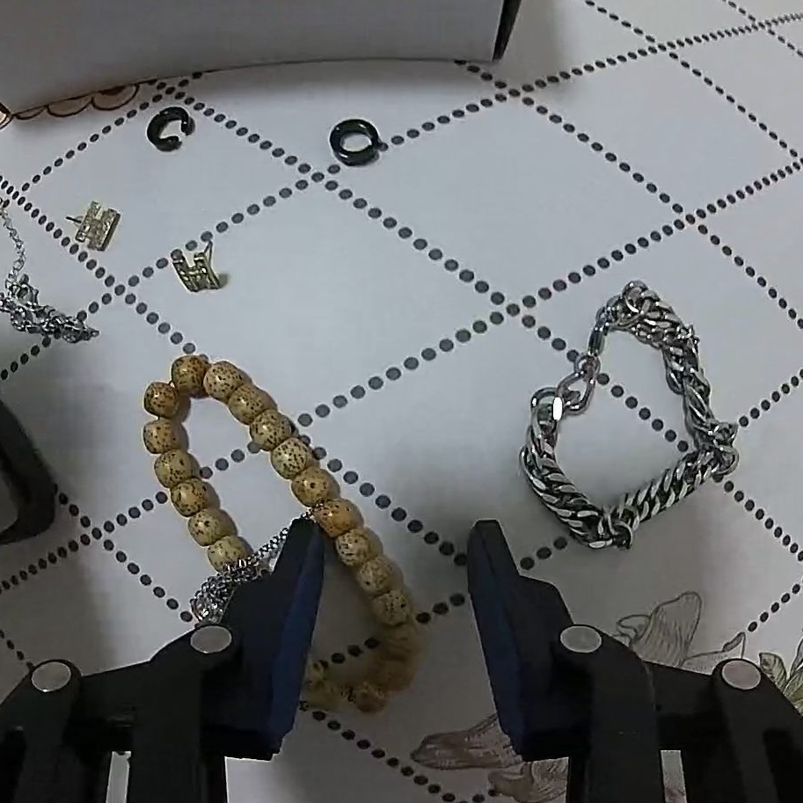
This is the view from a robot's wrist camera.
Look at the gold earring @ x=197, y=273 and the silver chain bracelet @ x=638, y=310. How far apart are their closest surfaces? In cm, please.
9 cm
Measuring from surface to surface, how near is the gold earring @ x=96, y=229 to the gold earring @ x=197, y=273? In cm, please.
2 cm
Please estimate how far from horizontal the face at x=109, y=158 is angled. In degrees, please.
0 deg
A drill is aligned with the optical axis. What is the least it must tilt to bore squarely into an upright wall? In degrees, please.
85 deg
